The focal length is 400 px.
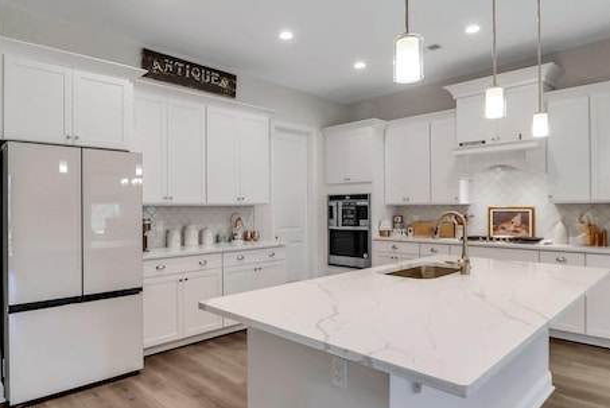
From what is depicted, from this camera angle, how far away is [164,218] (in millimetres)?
4152

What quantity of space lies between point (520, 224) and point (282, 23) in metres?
3.28

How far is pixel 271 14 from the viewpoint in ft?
11.1

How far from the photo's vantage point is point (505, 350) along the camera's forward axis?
3.94 ft

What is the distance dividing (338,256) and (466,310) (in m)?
3.96

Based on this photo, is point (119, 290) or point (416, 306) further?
point (119, 290)

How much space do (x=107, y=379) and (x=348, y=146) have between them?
12.9ft

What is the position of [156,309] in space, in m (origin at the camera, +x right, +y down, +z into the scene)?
(-1.29, 0.91, 3.43)

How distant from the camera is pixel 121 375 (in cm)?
297

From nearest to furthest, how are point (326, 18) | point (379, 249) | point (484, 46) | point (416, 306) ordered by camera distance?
point (416, 306) < point (326, 18) < point (484, 46) < point (379, 249)

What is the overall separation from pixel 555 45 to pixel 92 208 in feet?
14.9

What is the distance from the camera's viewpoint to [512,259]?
13.6ft

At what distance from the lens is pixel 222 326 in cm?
399

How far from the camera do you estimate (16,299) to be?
2.48 meters

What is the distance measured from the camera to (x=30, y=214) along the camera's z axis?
2.54 meters

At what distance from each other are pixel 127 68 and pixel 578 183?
4202 mm

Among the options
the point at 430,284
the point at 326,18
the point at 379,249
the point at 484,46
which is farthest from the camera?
the point at 379,249

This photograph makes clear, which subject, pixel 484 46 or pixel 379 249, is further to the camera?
pixel 379 249

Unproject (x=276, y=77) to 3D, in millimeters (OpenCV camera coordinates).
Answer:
(-355, -1545, 4970)

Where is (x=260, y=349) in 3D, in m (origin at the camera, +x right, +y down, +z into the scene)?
(-0.21, 0.67, 1.84)

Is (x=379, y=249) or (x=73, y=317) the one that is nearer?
(x=73, y=317)

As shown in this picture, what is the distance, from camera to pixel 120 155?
9.75 ft

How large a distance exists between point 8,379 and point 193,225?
7.08 feet
